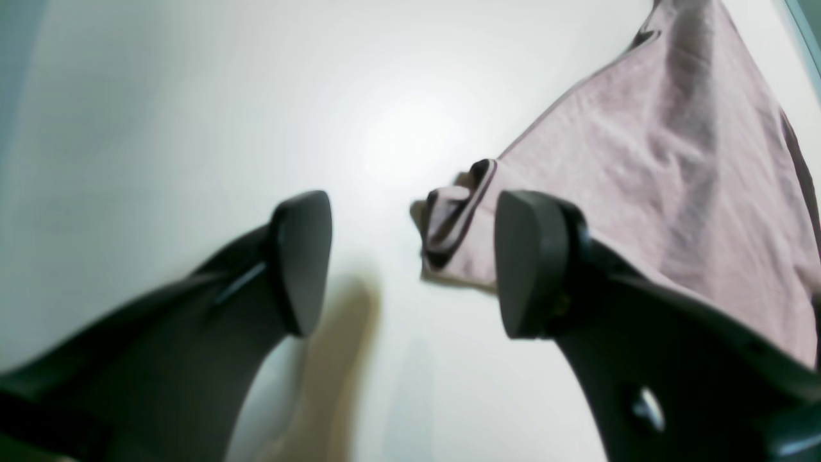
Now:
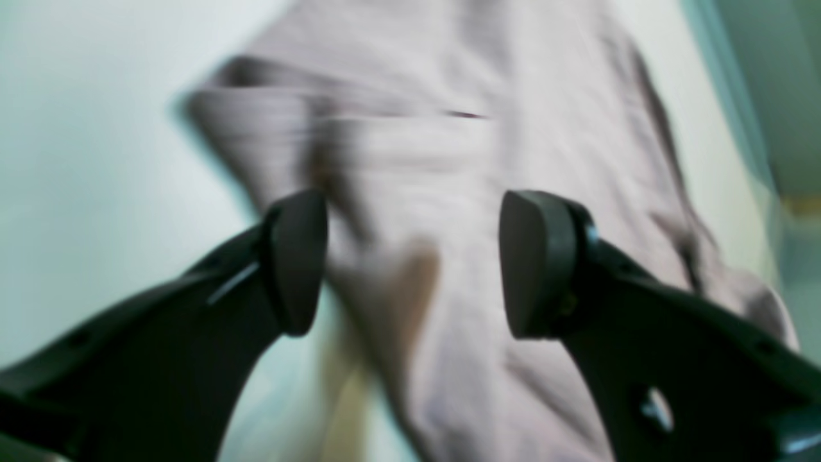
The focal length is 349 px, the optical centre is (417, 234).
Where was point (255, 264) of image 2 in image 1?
on the gripper
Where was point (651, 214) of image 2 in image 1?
[796, 268]
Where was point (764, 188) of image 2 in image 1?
out of view
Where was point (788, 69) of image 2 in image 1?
out of view
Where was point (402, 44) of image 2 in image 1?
[622, 128]
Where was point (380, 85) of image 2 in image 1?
[608, 159]
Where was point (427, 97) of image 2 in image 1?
[637, 167]
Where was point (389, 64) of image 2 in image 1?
[614, 143]
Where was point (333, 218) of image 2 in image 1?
hidden
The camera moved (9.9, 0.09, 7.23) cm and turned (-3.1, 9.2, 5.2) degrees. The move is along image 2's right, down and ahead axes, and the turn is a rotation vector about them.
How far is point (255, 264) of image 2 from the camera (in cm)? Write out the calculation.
Same point in image 1: it moves with the camera, so can't triangulate
Depth ~ 7.6 cm
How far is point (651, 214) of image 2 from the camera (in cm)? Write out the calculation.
Same point in image 1: (796, 268)
Lens distortion: too large to triangulate
Depth ~ 30.6 cm
